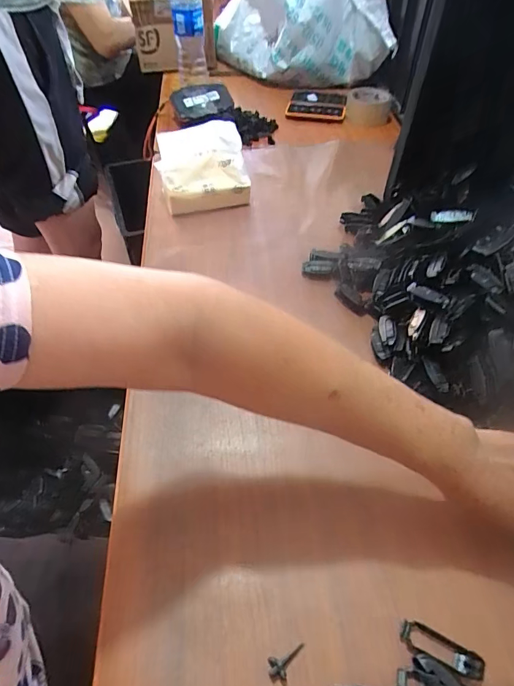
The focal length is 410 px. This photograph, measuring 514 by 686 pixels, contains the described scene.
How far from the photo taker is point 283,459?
0.408 metres

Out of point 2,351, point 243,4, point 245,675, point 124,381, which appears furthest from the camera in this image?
point 243,4

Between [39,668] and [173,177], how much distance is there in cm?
63.5

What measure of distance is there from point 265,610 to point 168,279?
265mm

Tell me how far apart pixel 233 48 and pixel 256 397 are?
4.152ft

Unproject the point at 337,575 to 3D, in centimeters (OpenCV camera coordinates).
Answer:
(6.6, 19.2, 34.0)

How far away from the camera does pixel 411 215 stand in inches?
23.05

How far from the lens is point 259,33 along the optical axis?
1121 millimetres

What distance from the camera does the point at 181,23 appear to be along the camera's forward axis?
36.04 inches

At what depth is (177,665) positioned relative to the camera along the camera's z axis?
293 millimetres

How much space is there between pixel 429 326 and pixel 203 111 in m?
0.739

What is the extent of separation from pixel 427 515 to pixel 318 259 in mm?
354

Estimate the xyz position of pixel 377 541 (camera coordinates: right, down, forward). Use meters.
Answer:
(0.104, 0.172, 0.358)

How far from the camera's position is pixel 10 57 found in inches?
24.20

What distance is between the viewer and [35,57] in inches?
24.63

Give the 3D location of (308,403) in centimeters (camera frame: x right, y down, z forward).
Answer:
(3.4, 4.0, 27.1)

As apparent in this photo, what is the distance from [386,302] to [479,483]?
0.261 m

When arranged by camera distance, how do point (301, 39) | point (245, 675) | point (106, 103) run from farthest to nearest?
point (106, 103)
point (301, 39)
point (245, 675)

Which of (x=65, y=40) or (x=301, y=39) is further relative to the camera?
(x=301, y=39)

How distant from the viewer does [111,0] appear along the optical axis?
132.6 centimetres

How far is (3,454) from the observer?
984 mm

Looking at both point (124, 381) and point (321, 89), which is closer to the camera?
point (124, 381)

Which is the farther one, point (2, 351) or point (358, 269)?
point (358, 269)
